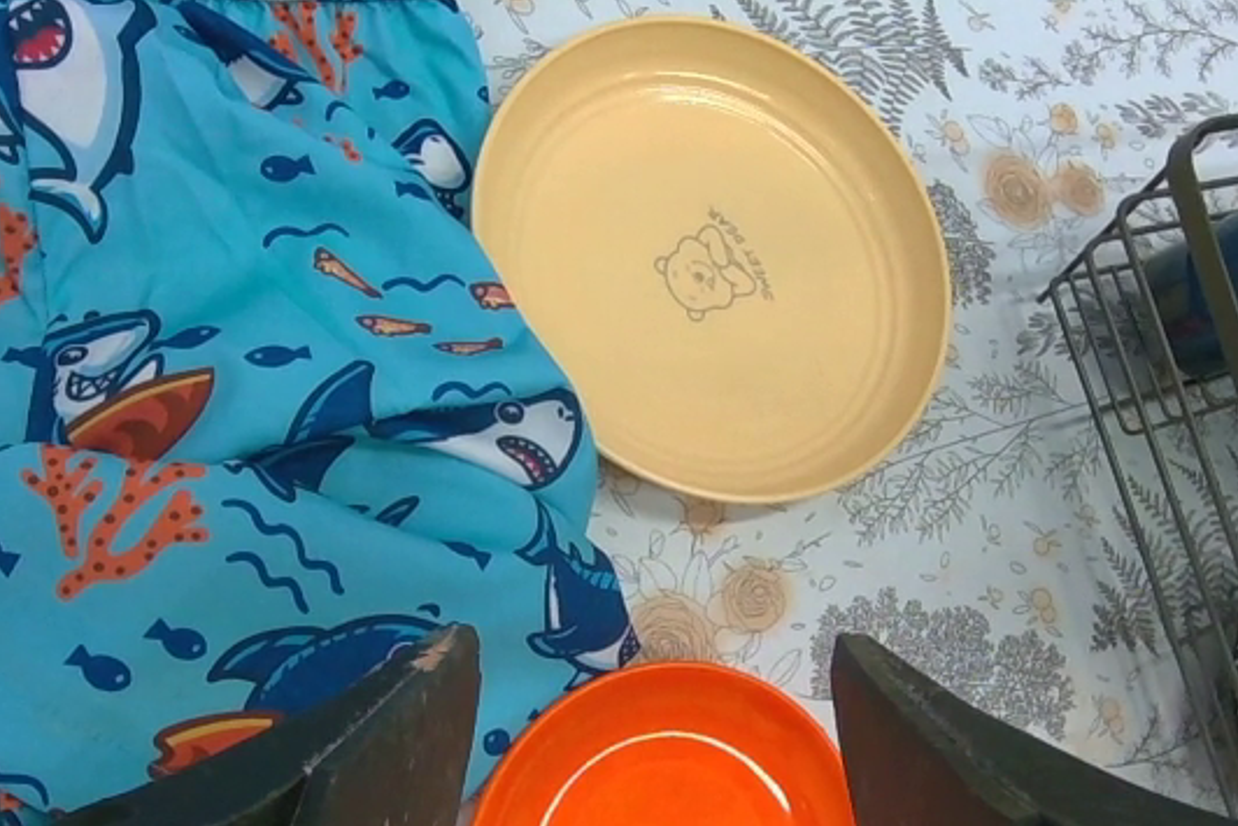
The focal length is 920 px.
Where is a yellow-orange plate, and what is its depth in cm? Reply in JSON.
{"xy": [703, 219], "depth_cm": 37.5}
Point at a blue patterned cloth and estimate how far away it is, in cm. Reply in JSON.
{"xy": [264, 438], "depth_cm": 25.5}
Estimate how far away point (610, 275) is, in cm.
35.6
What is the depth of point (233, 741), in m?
0.238
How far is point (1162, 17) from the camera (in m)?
0.502
